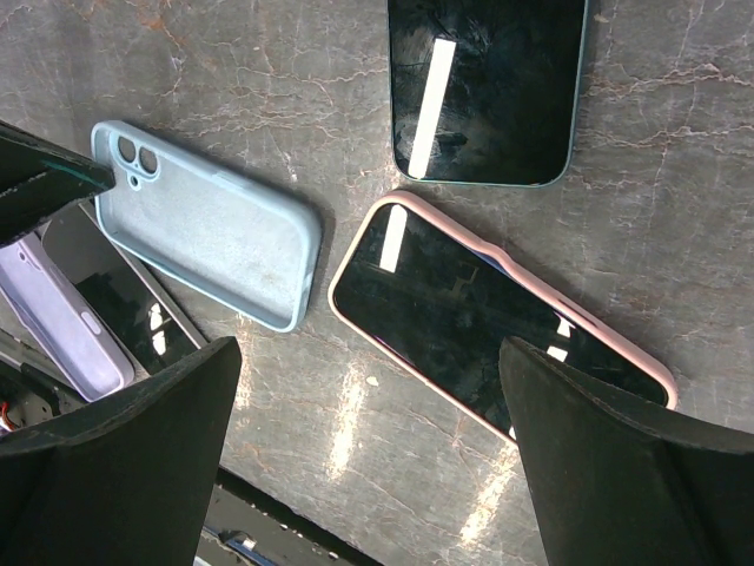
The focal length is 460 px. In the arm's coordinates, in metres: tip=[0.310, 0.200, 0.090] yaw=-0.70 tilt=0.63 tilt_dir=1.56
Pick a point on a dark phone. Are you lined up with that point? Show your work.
Dark phone: pixel (438, 303)
Spot straight below the gripper: (433, 278)
Error right in the image ~ 0.003 m
Error up in the image ~ -0.013 m
Image right, in the arm's axes = (cos(yaw), sin(yaw)) = (cos(-0.70), sin(-0.70)) = (0.765, -0.644)
Image up, in the arm's axes = (-sin(yaw), cos(yaw)) = (0.644, 0.765)
Move = error right * image right + error up * image up = 0.003 * (0.765, -0.644) + (-0.013) * (0.644, 0.765) = (-0.006, -0.012) m
Goal = tip + move = (0.310, 0.200) + (-0.006, -0.012) = (0.304, 0.188) m
Length of the move = sqrt((-0.006)**2 + (-0.012)**2) = 0.013 m
Lined up (within 0.02 m)? 0.013 < 0.02, so yes
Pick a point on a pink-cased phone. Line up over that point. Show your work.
Pink-cased phone: pixel (420, 206)
Spot straight below the gripper: (433, 278)
Error right in the image ~ -0.007 m
Error up in the image ~ 0.031 m
Image right, in the arm's axes = (cos(yaw), sin(yaw)) = (cos(-0.70), sin(-0.70)) = (0.765, -0.644)
Image up, in the arm's axes = (-sin(yaw), cos(yaw)) = (0.644, 0.765)
Move = error right * image right + error up * image up = -0.007 * (0.765, -0.644) + 0.031 * (0.644, 0.765) = (0.015, 0.028) m
Goal = tip + move = (0.310, 0.200) + (0.015, 0.028) = (0.325, 0.228) m
Length of the move = sqrt(0.015**2 + 0.028**2) = 0.032 m
Lined up before moving (within 0.02 m)? 0.032 >= 0.02, so no
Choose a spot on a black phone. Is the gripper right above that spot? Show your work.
Black phone: pixel (485, 70)
Spot straight below the gripper: (433, 278)
Error right in the image ~ 0.016 m
Error up in the image ~ 0.084 m
Image right, in the arm's axes = (cos(yaw), sin(yaw)) = (cos(-0.70), sin(-0.70)) = (0.765, -0.644)
Image up, in the arm's axes = (-sin(yaw), cos(yaw)) = (0.644, 0.765)
Move = error right * image right + error up * image up = 0.016 * (0.765, -0.644) + 0.084 * (0.644, 0.765) = (0.066, 0.054) m
Goal = tip + move = (0.310, 0.200) + (0.066, 0.054) = (0.376, 0.254) m
Length of the move = sqrt(0.066**2 + 0.054**2) = 0.085 m
Lined up (within 0.02 m)? 0.085 >= 0.02, so no
